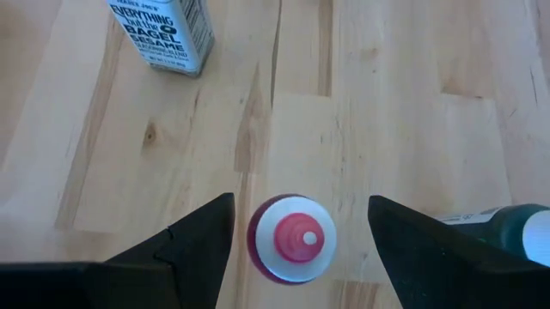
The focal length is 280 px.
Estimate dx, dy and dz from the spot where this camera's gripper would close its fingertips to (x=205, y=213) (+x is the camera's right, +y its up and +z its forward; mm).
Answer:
(-32, 2, -23)

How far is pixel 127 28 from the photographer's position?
0.545 ft

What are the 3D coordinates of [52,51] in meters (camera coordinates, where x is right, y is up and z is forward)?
(-0.170, 0.080, 0.208)

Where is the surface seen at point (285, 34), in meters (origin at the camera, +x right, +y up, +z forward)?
(0.007, 0.099, 0.224)

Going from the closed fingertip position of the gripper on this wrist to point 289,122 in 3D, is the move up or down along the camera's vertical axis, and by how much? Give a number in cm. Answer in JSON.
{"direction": "up", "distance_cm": 4.5}

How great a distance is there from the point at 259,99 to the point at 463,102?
160 millimetres

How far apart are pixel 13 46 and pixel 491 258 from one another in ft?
0.999

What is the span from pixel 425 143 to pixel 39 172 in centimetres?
27.0

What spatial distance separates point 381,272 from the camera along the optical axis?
7.03 inches

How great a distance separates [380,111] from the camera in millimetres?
210

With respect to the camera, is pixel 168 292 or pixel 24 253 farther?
pixel 24 253

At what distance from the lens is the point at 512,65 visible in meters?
0.228

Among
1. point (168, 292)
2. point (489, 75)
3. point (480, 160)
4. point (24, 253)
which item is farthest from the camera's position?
point (489, 75)

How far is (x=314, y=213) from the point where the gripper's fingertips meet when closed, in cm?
1.9

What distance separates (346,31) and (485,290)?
0.717 ft

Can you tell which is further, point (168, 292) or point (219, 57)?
point (219, 57)

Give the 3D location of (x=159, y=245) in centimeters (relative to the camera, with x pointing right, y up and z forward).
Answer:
(-2.8, -2.1, 6.6)

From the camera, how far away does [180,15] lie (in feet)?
0.502

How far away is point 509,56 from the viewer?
0.231 metres

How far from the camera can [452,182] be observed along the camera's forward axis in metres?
0.198

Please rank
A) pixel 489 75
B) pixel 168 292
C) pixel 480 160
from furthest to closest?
pixel 489 75 > pixel 480 160 > pixel 168 292

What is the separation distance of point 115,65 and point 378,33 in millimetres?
210

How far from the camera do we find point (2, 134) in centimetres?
18.9

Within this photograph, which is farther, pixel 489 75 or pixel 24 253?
pixel 489 75

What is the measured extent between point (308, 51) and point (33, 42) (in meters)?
0.210

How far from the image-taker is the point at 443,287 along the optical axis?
0.217 ft

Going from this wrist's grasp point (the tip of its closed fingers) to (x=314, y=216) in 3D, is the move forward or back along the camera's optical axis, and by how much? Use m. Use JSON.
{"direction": "back", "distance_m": 0.020}
